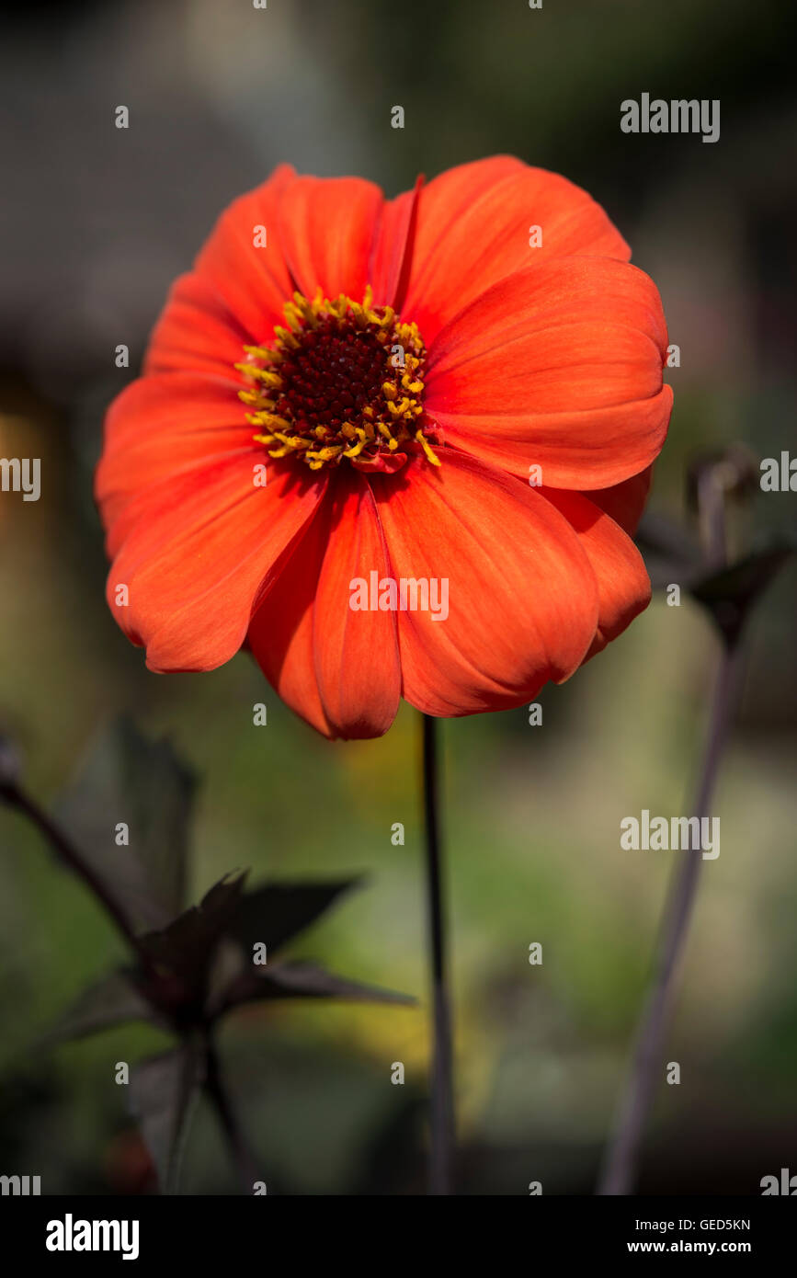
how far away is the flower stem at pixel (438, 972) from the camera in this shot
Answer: Around 0.217 metres.
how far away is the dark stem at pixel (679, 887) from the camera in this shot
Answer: Around 0.231 metres.
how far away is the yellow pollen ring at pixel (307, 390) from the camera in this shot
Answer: Around 0.199 metres.
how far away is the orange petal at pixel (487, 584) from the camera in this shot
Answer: Around 0.184 metres.
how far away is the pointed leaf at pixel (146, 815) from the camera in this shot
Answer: Around 0.233 metres.
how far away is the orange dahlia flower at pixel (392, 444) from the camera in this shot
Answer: Around 0.193 metres.
